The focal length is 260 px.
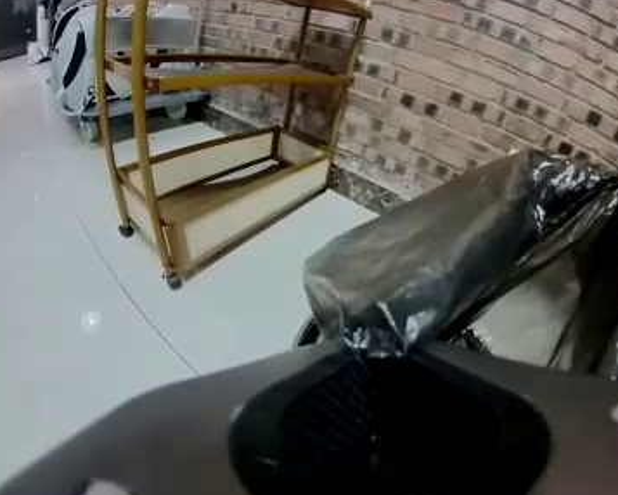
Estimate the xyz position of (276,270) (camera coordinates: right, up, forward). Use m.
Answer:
(-0.088, -0.063, 0.719)

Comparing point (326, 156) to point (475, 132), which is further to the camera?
point (326, 156)

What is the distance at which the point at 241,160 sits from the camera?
0.971 m

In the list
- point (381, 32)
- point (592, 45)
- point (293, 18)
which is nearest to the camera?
point (592, 45)

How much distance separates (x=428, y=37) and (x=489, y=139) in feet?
1.233

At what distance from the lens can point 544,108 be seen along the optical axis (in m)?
0.479

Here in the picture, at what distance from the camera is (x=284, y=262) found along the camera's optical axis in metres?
0.747

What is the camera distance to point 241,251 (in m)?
0.751

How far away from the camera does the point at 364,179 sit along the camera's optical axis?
3.131 ft

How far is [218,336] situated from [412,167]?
2.528ft

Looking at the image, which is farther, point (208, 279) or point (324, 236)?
point (324, 236)

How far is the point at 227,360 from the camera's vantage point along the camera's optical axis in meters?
0.530

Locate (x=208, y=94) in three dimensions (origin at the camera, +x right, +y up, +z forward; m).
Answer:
(-0.572, 0.791, 1.267)

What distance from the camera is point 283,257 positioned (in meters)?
0.760

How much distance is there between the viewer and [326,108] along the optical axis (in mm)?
913

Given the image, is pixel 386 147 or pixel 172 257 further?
pixel 386 147

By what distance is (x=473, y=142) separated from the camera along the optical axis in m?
0.661

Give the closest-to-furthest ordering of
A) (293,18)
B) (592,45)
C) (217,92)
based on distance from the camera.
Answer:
(592,45) → (293,18) → (217,92)

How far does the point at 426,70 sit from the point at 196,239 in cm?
80.2

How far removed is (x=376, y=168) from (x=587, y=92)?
746 millimetres

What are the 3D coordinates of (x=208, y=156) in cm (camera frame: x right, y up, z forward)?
(-34.1, 29.0, 84.0)

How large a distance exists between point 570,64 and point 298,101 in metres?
0.961

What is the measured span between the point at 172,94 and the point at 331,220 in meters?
1.038
